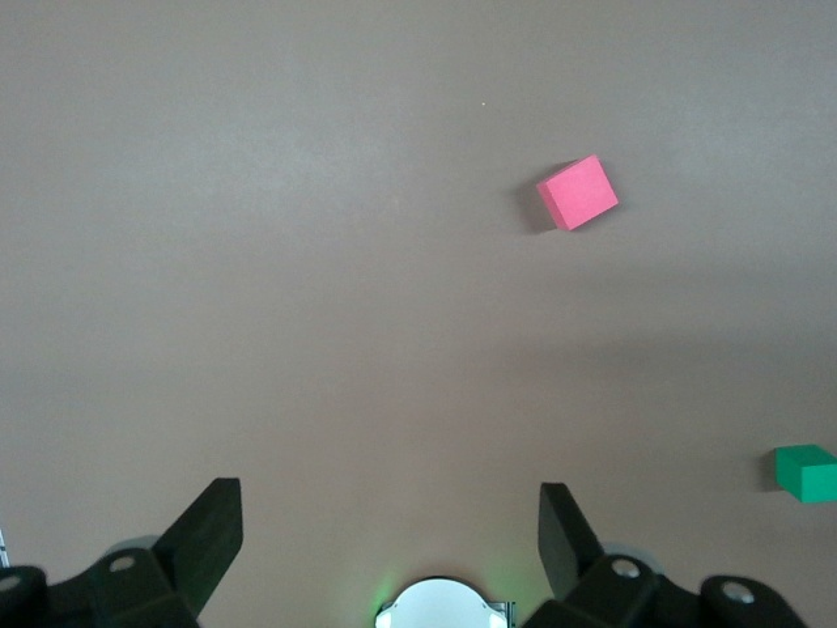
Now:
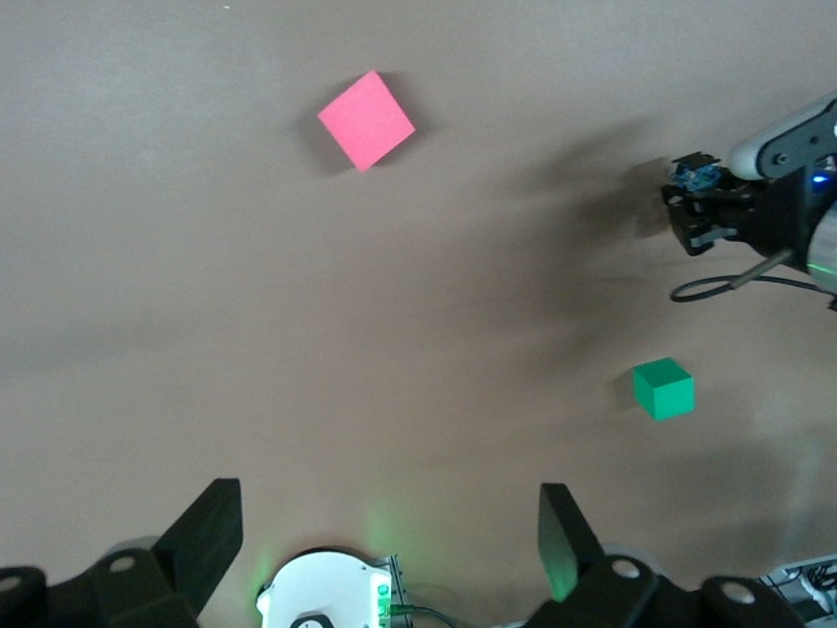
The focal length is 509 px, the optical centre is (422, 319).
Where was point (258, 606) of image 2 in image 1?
[377, 623]
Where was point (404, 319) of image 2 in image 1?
[569, 364]
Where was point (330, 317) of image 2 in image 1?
[506, 352]
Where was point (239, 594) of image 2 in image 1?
[361, 610]
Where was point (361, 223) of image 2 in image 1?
[549, 275]
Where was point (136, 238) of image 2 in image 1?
[370, 263]
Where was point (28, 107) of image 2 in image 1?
[326, 159]
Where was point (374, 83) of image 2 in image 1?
[593, 163]
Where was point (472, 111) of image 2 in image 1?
[656, 198]
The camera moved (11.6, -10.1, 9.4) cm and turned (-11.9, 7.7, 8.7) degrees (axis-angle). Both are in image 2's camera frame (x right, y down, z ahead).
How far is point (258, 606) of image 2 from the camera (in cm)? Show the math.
Same point in image 1: (377, 623)
Lens distortion: small
Corrected for the turn = (377, 623) rotated by (11.9, -7.7, -8.7) degrees = (350, 505)
Disparity in y = 505 - 606 = -101 px
Pixels from centre = 505 - 319 = 186 px
Depth = (focal length * move down - pixels from centre * move ahead) / disparity = (509 * (-10.1) - 186 * 9.4) / (-101) = (-5140.9 - 1748.4) / (-101) = -6889.3 / (-101) = 68.2 cm
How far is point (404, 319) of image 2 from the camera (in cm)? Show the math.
Same point in image 1: (569, 364)
Lens distortion: small
Corrected for the turn = (569, 364) rotated by (11.9, -7.7, -8.7) degrees = (495, 241)
Disparity in x = 495 - 404 = 91 px
Pixels from centre = 495 - 422 = 73 px
Depth = (focal length * move right - pixels from centre * move ahead) / disparity = (509 * 11.6 - 73 * 9.4) / 91 = (5904.4 - 686.2) / 91 = 5218.2 / 91 = 57.3 cm
